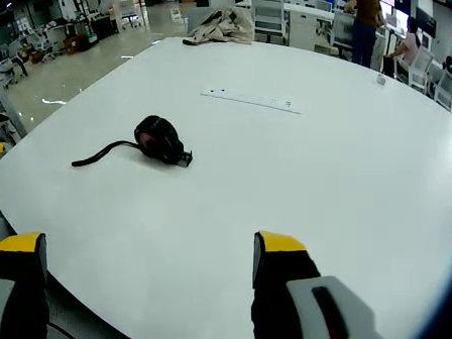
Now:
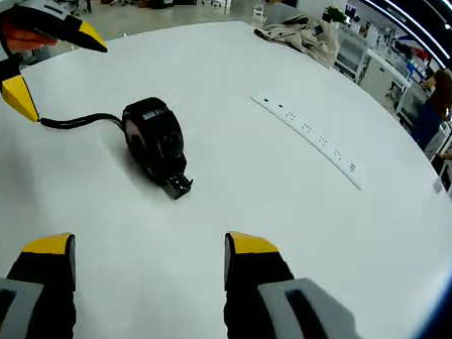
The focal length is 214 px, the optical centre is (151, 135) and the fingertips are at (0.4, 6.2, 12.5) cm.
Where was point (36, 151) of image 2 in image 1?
[83, 184]
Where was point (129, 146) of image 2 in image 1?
[144, 152]
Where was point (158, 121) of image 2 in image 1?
[160, 126]
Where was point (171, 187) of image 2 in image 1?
[181, 161]
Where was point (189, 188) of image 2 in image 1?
[191, 156]
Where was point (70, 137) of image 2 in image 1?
[101, 165]
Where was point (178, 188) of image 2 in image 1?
[186, 159]
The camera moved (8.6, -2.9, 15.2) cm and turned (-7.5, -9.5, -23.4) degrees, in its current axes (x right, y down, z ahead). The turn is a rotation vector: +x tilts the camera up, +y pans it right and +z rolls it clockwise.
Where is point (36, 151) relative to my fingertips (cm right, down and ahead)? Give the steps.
In image 1: (83, 184)
Lens distortion: too large to triangulate
Depth by eye ≈ 29.4 cm
Right of the camera ≈ -17.6 cm
Down from the camera ≈ 2.5 cm
Offset = (right, down, depth) − fingertips = (-17.6, 2.5, 29.4) − (0.4, 6.2, 12.5) = (-18.0, -3.7, 16.9) cm
Is that point where the fingertips would close? no
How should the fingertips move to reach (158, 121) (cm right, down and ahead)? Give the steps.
In image 1: (160, 126)
Lens distortion: small
Corrected for the turn = (160, 126) rotated by (7.5, 9.5, 23.4) degrees = (204, 110)
Parallax in x = 204 − 158 = 46 px
Pixels from centre = 204 − 151 = 53 px
Depth = (focal length × move right − pixels from centre × move ahead) ÷ parallax = (214 × 8.6 − 53 × 15.2) ÷ 46 = (1840.4 − 805.6) ÷ 46 = 1034.8 ÷ 46 = 22.5 cm
Right of the camera = (x − centre x) × depth ÷ focal length = (158 − 151) × 22.5 ÷ 214 = 0.7 cm
Down from the camera = (y − centre y) × depth ÷ focal length = (121 − 135) × 22.5 ÷ 214 = -1.5 cm
Offset = (right, down, depth) − fingertips = (0.7, -1.5, 22.5) − (0.4, 6.2, 12.5) = (0.3, -7.7, 10.0) cm
Is that point where the fingertips would close? no
